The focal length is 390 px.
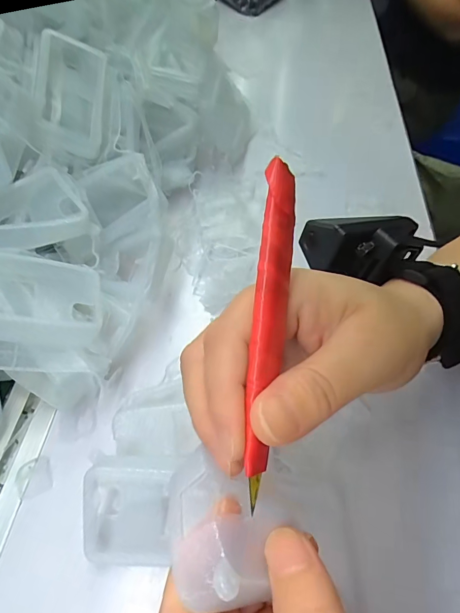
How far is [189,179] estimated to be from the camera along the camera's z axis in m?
0.396

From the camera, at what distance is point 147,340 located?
30.4 centimetres

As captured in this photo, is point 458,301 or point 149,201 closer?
point 458,301

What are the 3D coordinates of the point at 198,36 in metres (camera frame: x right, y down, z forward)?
(-0.038, -0.331, 0.475)

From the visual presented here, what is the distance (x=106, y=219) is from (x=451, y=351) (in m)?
0.266

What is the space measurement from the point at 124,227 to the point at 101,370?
0.128 meters

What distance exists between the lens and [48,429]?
0.880 feet

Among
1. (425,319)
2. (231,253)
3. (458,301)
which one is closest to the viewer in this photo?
(425,319)

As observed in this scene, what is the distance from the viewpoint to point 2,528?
0.770ft

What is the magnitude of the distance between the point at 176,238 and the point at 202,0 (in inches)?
12.37

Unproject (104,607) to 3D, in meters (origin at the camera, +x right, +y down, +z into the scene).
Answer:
(-0.068, 0.164, 0.211)

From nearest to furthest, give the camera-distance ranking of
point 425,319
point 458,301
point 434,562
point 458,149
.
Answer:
1. point 425,319
2. point 458,301
3. point 434,562
4. point 458,149

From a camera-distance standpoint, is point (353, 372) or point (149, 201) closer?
point (353, 372)

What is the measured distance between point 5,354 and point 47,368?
0.078 ft

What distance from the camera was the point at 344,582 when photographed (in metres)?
0.231

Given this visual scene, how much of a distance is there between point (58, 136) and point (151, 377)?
0.208 meters

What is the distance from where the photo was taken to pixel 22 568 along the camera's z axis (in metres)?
0.222

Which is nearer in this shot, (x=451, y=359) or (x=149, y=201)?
(x=451, y=359)

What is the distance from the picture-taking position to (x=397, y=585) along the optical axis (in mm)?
225

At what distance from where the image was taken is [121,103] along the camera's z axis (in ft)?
1.154

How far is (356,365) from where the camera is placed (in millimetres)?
130

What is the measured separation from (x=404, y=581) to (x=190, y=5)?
58.8cm

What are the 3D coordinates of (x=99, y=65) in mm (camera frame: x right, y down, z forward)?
(-117, -218, 349)
